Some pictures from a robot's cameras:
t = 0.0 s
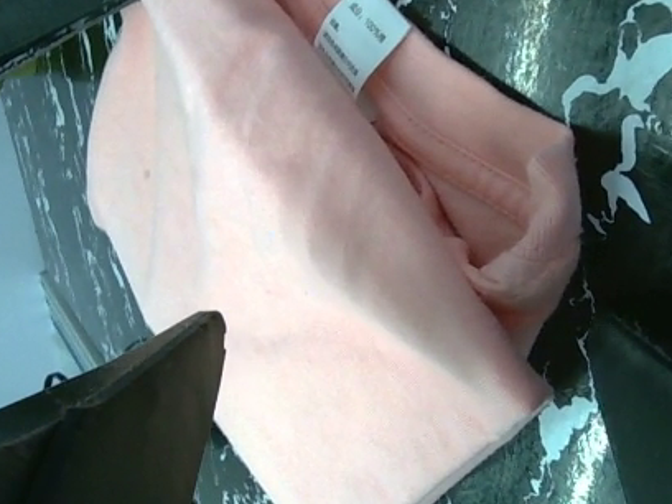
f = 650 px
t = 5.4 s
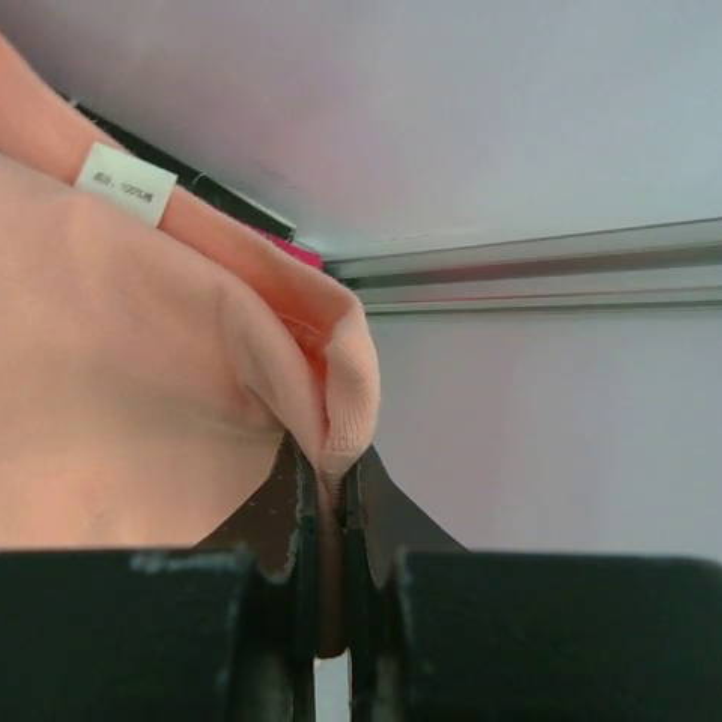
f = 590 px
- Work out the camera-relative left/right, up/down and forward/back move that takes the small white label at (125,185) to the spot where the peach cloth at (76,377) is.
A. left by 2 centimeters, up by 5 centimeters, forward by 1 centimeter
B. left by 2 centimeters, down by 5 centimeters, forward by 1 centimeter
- B
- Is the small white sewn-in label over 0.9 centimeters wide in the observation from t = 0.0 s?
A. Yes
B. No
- A
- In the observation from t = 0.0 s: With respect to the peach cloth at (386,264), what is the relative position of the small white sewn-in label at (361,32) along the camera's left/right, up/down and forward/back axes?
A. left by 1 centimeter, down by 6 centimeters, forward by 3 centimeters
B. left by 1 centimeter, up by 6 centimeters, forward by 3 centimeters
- B
